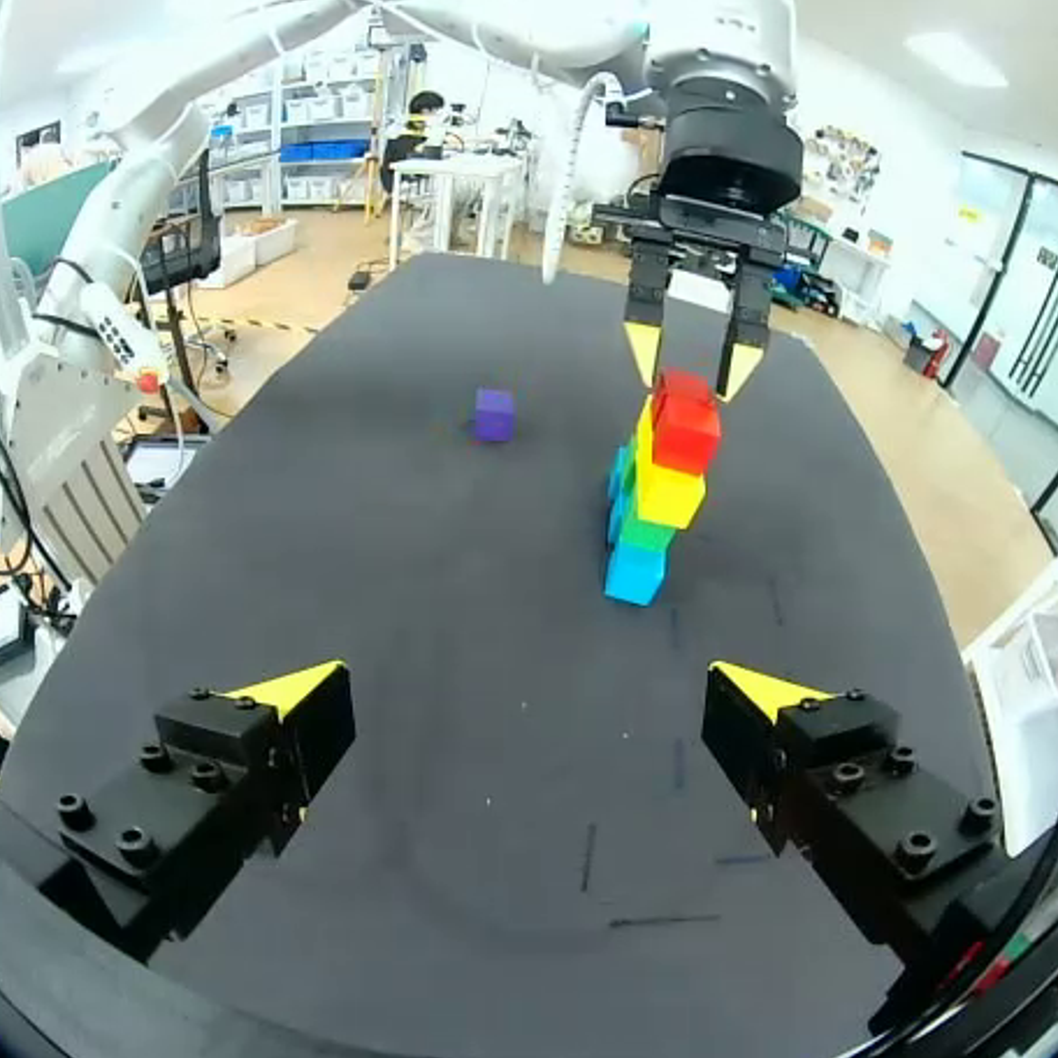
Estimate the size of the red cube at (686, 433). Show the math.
Actual size: about 4.0 cm
Edge pixels: (686, 400), (686, 472)
Size in pixels = 472 - 400 = 72 px
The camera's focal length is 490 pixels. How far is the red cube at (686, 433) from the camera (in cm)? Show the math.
Distance from the camera = focal length * actual size / size in pixels = 490 * 4.0 / 72 = 27.2 cm
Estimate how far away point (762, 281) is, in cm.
24.6
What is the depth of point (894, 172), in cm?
295.0
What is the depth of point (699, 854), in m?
0.193
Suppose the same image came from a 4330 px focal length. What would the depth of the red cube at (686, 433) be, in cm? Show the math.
Distance from the camera = focal length * actual size / size in pixels = 4330 * 4.0 / 72 = 240.6 cm
